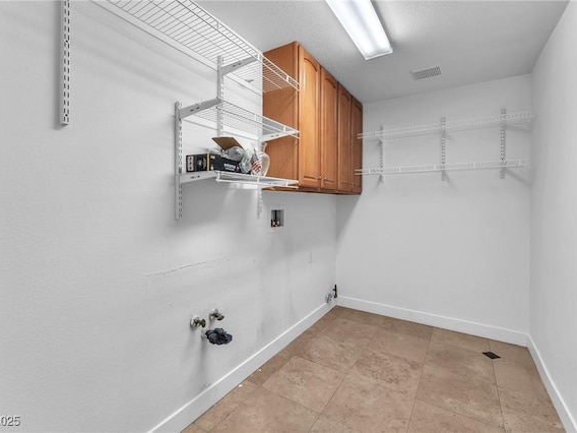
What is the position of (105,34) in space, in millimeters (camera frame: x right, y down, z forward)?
(-811, -807, 1250)

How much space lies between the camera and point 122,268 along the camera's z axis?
4.37 ft

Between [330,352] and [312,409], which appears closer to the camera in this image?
[312,409]

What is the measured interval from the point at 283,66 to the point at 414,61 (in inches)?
43.6

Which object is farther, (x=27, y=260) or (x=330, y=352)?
(x=330, y=352)

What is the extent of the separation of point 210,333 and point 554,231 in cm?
232

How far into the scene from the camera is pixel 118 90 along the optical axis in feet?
4.28

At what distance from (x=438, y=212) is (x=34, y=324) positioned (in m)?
3.19

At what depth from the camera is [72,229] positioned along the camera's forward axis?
1.16 metres

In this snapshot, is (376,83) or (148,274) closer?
(148,274)

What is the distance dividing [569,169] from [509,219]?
3.68 feet

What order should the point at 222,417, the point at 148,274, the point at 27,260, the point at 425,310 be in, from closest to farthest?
the point at 27,260 < the point at 148,274 < the point at 222,417 < the point at 425,310

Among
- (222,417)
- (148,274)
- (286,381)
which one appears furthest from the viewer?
(286,381)

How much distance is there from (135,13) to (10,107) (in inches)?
30.4

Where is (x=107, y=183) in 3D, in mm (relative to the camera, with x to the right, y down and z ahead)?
(-813, -148, 1268)

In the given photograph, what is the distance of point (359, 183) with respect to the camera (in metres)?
3.28

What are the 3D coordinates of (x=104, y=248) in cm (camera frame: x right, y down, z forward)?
(-82, 14, 126)

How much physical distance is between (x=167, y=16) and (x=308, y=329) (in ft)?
8.95

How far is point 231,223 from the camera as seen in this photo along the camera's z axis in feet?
6.44

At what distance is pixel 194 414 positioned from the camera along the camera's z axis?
1678 mm

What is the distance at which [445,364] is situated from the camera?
2.28 metres

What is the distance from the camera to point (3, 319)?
982 millimetres

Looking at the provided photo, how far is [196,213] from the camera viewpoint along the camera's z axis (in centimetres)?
170
